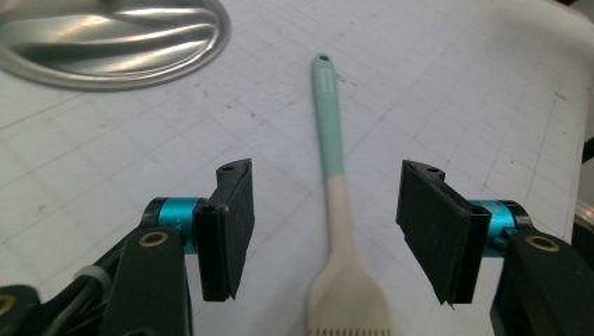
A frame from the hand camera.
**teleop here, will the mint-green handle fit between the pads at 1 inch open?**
Yes.

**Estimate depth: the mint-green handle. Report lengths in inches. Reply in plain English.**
The mint-green handle sits about 7.9 inches away.

